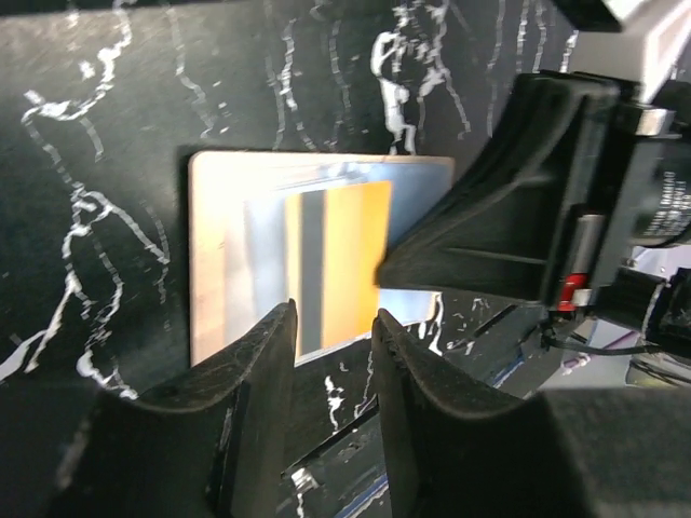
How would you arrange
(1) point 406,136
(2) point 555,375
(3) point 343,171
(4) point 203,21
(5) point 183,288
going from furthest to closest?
1. (2) point 555,375
2. (1) point 406,136
3. (3) point 343,171
4. (5) point 183,288
5. (4) point 203,21

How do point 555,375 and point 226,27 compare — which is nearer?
point 226,27

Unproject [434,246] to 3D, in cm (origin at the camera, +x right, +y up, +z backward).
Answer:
(4.7, 0.7, -20.5)

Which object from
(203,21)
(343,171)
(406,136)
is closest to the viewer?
(203,21)

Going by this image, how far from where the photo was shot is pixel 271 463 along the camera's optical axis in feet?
0.342

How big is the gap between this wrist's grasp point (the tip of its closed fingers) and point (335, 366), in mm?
101

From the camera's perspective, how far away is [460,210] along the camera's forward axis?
0.196 meters

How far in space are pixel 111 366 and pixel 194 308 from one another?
37mm

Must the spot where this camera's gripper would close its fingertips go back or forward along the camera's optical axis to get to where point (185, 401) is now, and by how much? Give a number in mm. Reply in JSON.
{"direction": "back", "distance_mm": 82}

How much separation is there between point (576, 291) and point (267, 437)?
15.8 centimetres

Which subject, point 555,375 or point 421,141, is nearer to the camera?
point 421,141

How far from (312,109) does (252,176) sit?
4.3 cm

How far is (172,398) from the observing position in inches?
2.74

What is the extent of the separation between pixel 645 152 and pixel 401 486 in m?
0.154

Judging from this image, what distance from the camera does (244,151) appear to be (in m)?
0.172

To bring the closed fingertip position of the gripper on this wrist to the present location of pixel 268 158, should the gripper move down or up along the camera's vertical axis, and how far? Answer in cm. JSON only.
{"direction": "up", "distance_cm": 6.2}

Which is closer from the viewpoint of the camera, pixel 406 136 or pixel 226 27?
pixel 226 27

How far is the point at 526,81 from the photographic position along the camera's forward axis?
192 mm

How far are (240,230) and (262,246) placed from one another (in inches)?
0.52

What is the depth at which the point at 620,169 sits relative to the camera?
0.165m

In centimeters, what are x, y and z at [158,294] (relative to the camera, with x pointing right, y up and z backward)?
(-7.0, -1.3, -16.5)

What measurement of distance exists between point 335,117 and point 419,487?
165 mm

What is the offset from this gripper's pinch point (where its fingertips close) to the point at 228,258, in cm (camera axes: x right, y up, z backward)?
(-4.3, 2.0, -2.4)

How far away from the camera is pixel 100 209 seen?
0.474ft

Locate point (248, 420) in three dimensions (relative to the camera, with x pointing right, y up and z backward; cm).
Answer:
(-1.7, -3.0, -7.9)

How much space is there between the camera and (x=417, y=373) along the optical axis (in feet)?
0.285

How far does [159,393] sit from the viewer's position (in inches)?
2.91
